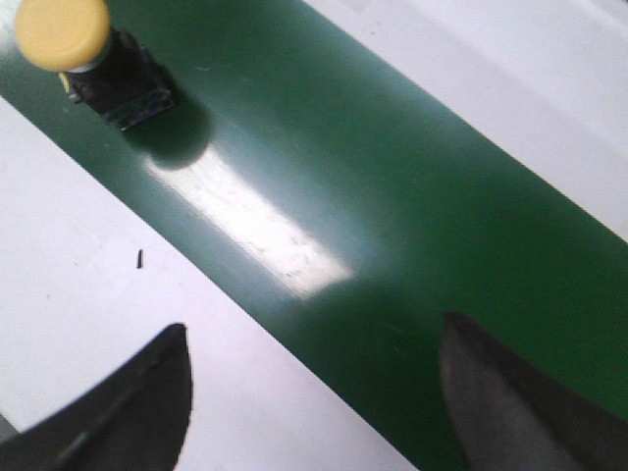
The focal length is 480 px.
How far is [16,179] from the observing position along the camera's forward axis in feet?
1.083

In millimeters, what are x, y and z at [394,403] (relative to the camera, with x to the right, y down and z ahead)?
(40, 85, 231)

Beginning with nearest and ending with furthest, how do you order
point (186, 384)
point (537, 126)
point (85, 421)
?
point (85, 421)
point (186, 384)
point (537, 126)

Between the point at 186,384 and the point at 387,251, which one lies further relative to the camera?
the point at 387,251

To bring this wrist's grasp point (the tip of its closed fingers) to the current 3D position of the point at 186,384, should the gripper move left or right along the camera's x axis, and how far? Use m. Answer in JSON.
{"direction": "left", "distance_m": 0.031}

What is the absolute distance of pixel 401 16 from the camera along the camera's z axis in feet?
1.084

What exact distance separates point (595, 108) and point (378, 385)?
0.230 m

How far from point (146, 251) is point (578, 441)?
0.958 feet

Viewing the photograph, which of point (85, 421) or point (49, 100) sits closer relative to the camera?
point (85, 421)

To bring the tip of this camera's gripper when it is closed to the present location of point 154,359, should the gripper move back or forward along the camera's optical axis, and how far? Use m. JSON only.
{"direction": "back", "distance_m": 0.022}

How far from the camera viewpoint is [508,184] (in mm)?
241

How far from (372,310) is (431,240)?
0.148 ft

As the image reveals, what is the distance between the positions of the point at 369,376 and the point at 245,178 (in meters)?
0.116

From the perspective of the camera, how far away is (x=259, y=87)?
256 millimetres

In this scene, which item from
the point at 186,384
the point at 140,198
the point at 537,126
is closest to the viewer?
the point at 186,384

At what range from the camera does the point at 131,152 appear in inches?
10.04

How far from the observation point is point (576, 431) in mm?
68

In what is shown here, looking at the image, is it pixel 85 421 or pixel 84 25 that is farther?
pixel 84 25

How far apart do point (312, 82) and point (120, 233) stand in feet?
0.540

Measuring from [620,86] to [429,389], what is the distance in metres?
0.237

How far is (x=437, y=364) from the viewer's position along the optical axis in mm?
232

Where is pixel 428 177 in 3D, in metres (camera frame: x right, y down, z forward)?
(0.059, -0.024, 0.244)

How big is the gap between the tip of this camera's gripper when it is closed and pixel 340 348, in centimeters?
12.3

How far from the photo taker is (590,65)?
31.9 cm

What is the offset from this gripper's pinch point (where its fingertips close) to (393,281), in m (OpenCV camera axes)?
(0.038, -0.004, 0.122)

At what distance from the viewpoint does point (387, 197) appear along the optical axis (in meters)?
0.244

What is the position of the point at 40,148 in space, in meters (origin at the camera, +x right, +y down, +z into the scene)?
(-0.184, -0.052, 0.332)
